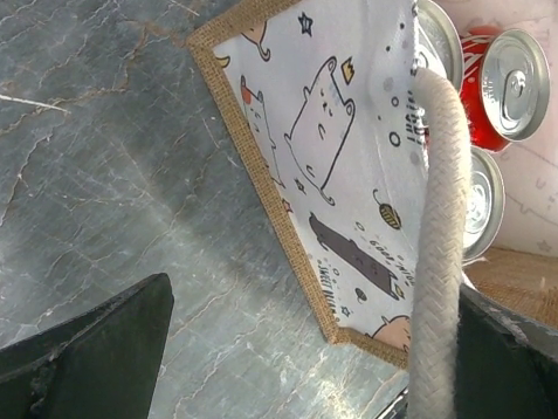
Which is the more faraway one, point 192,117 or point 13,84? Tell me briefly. Point 192,117.
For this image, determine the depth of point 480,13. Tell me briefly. The camera is 25.3 cm from point 480,13.
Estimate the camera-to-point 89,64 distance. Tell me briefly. Roughly 23.7 cm from the viewpoint.
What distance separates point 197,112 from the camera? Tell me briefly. It's about 26.4 cm away.
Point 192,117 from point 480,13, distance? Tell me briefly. Straight line: 17.3 cm.
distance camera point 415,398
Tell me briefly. Its depth is about 9.8 cm.
